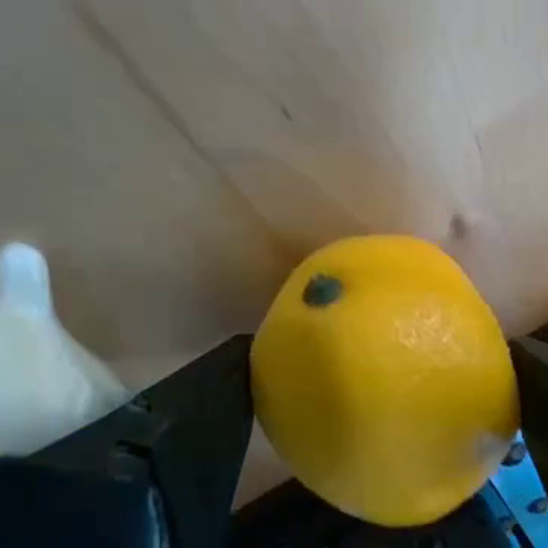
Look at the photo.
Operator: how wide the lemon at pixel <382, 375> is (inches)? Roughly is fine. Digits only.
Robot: 2
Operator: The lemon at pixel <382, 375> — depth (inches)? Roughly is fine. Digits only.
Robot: 3
